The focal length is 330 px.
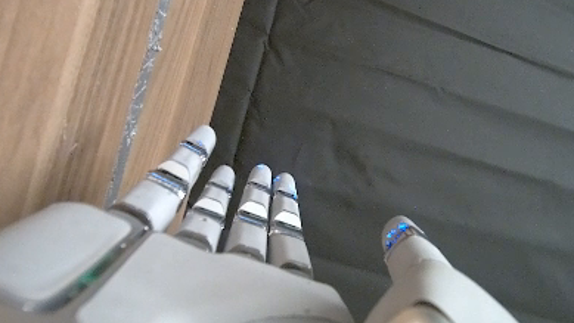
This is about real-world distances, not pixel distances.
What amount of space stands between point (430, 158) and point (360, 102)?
138 mm

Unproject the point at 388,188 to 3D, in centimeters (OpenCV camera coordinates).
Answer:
(16.1, 4.0, 51.5)

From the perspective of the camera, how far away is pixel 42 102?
0.517 feet

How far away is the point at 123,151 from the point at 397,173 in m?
0.399

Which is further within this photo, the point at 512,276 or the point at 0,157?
the point at 512,276

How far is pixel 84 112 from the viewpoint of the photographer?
0.628ft

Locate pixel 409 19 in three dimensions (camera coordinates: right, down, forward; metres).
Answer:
(0.193, -0.204, 0.521)

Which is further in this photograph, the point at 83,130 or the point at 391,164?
the point at 391,164

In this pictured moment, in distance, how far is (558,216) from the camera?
52.6 cm

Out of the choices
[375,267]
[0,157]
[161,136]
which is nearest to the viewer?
[0,157]

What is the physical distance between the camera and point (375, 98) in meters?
0.516

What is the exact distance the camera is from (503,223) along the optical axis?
52.2 centimetres

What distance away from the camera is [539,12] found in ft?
1.739

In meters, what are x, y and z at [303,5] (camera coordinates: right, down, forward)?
(0.026, -0.220, 0.515)

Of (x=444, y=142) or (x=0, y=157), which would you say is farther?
(x=444, y=142)

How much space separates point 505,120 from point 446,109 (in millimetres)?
100

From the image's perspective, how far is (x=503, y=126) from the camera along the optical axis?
52.4 centimetres

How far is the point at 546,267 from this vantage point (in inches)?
20.63

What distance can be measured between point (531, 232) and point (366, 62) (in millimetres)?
371

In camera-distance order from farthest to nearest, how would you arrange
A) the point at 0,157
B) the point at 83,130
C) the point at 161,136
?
1. the point at 161,136
2. the point at 83,130
3. the point at 0,157

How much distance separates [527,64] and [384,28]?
24.0cm

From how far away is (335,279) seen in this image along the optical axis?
0.509m

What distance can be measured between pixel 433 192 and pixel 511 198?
5.17 inches
